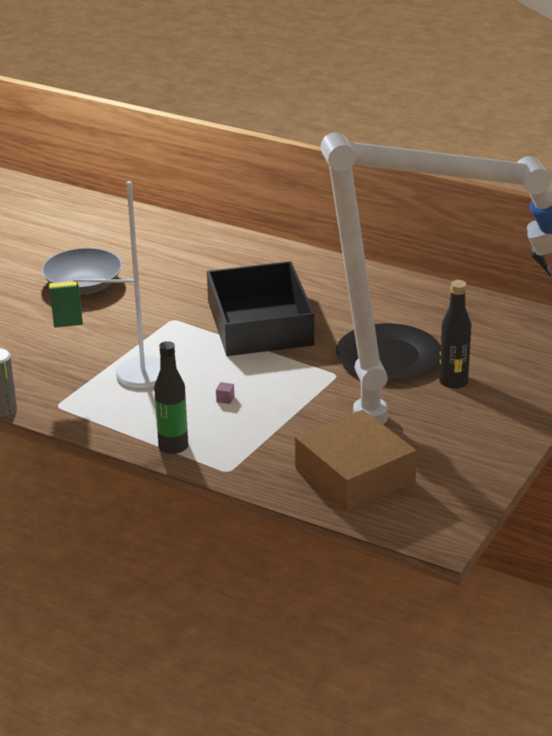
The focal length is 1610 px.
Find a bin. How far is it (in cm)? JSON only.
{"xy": [260, 308], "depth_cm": 358.9}
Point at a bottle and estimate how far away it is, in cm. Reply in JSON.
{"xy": [170, 403], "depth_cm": 307.4}
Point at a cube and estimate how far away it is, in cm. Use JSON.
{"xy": [225, 392], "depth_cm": 326.7}
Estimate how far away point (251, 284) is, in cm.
361.9
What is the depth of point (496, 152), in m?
6.083
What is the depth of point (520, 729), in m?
3.594
